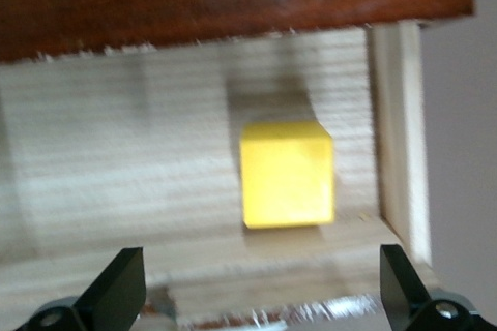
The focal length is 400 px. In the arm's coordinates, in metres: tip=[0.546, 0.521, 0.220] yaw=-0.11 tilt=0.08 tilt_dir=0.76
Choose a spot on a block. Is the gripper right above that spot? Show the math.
Block: at (288, 177)
Spot straight below the gripper: (263, 213)
Offset right in the image ≈ 0.014 m
Offset up in the image ≈ 0.020 m
Image right, in the arm's axes = (cos(yaw), sin(yaw)) = (cos(-0.11), sin(-0.11)) = (0.994, -0.110)
Image up, in the arm's axes = (-sin(yaw), cos(yaw)) = (0.110, 0.994)
Move = offset right · image right + offset up · image up = 0.014 · (0.994, -0.110) + 0.020 · (0.110, 0.994) = (0.016, 0.018) m
New position = tip + move = (0.546, 0.521) + (0.016, 0.018) = (0.562, 0.539) m
Distance to move = √(0.016² + 0.018²) = 0.024 m
Lined up (within 0.02 m)? 0.024 ≥ 0.02, so no
